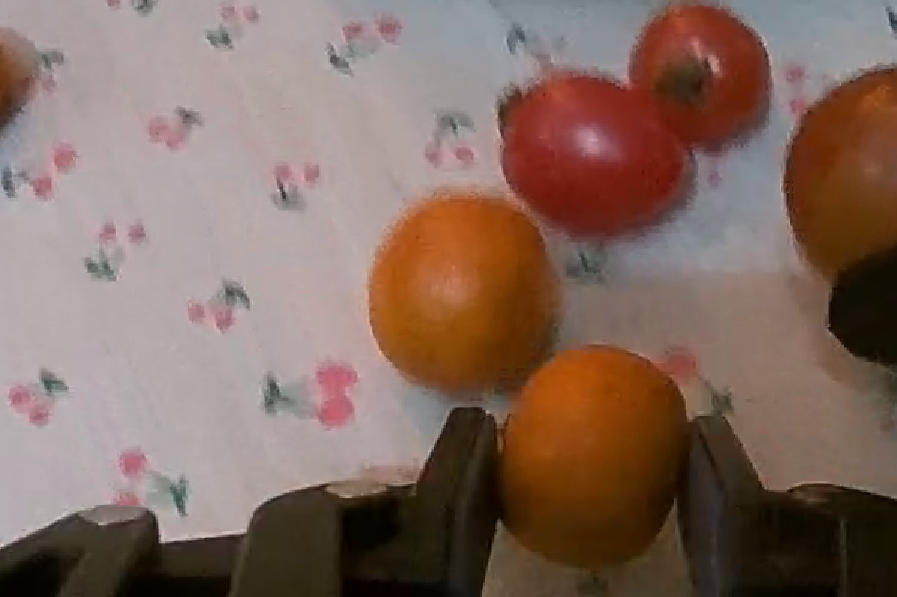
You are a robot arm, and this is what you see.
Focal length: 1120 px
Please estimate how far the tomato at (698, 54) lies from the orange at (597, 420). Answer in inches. 3.5
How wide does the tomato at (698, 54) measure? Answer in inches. 1.1
